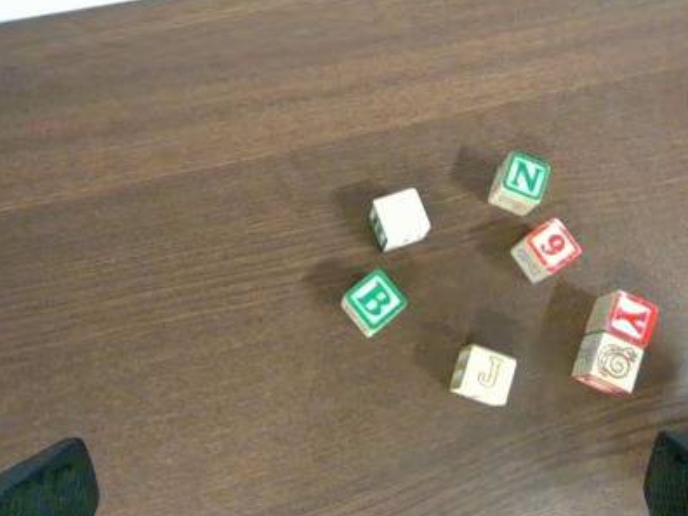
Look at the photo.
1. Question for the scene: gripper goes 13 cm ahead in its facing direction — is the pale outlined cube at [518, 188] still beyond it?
Yes
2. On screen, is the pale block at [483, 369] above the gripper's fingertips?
Yes
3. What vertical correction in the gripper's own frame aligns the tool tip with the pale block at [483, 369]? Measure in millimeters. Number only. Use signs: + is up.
-144
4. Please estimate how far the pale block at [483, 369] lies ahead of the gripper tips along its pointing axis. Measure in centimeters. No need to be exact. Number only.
22
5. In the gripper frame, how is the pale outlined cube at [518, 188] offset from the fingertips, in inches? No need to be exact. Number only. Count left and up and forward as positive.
[-4, -2, 12]
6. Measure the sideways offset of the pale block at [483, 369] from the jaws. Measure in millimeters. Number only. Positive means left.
-68
